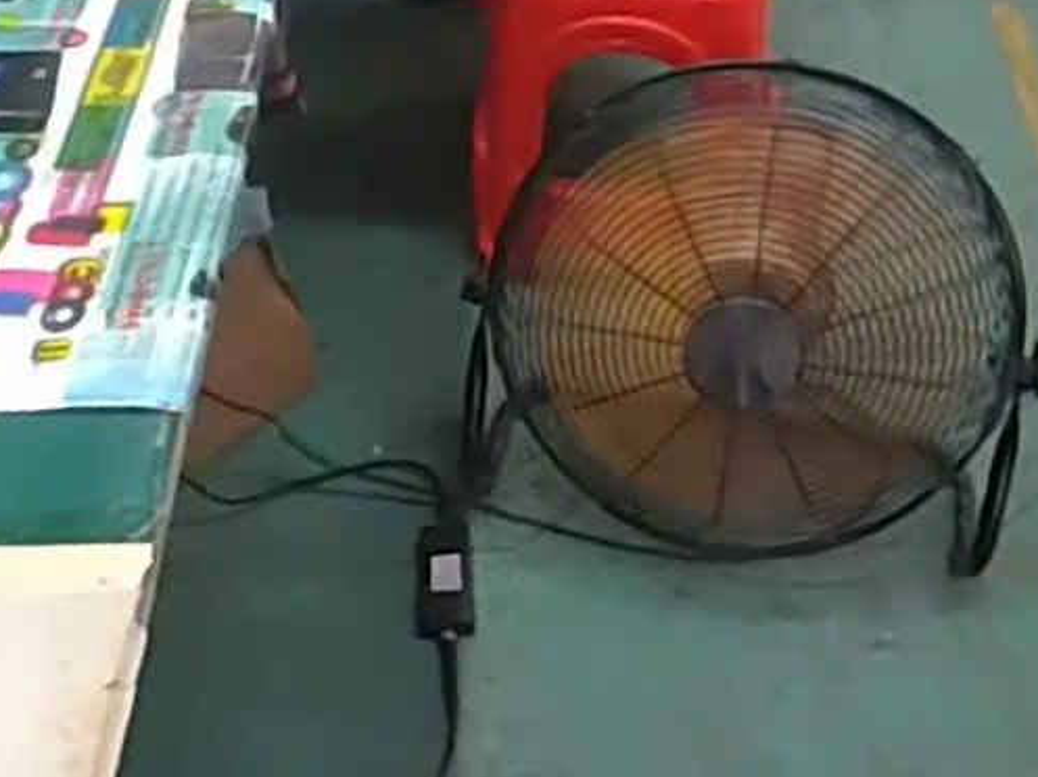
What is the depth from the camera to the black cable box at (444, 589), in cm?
145.4
